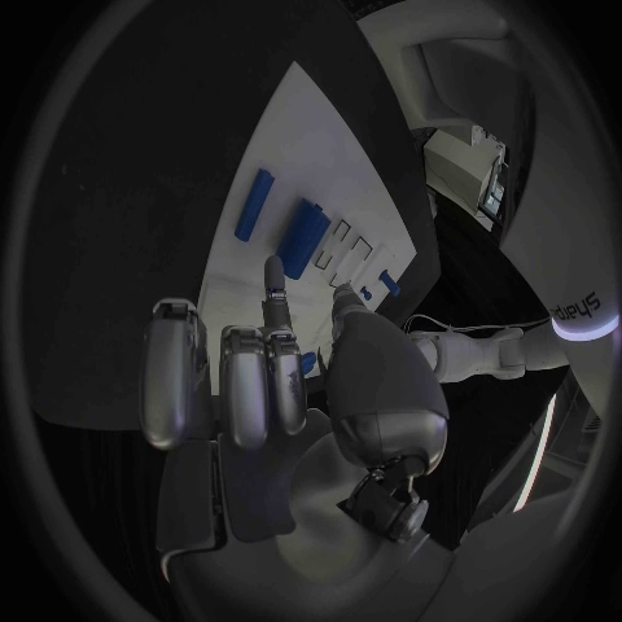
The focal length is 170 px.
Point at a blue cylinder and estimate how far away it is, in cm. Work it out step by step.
Position in the image: (307, 227)
Opposite edges: (287, 232), (315, 247)
Size in pixels = √((315 − 287)² + (247 − 232)²) = 32 px
Actual size ≈ 2.9 cm
Depth = focal length × actual size ÷ size in pixels = 170 × 2.9 ÷ 32 = 15.4 cm
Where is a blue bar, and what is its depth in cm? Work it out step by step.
Position in the image: (262, 184)
Opposite edges: (240, 238), (267, 171)
Size in pixels = √((267 − 240)² + (238 − 171)²) = 72 px
Actual size ≈ 5.0 cm
Depth = focal length × actual size ÷ size in pixels = 170 × 5.0 ÷ 72 = 11.8 cm
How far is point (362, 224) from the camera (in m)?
0.220
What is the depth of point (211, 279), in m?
0.162
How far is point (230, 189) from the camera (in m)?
0.123
